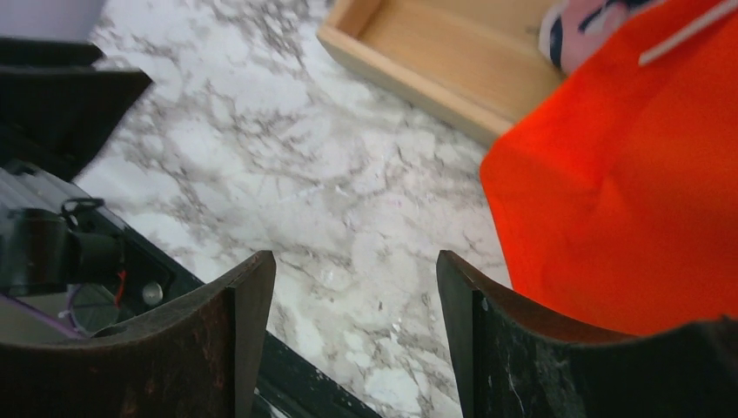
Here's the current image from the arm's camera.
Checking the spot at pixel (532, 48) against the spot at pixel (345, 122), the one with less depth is the spot at pixel (532, 48).
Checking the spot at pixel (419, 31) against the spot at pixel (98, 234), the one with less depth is the spot at pixel (419, 31).
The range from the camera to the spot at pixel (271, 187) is 44 centimeters.
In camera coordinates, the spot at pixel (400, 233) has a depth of 39 centimeters.
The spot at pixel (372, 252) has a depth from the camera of 39 centimeters.
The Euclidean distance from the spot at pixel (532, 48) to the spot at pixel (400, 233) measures 22 centimeters.
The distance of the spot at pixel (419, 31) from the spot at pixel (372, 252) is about 24 centimeters.
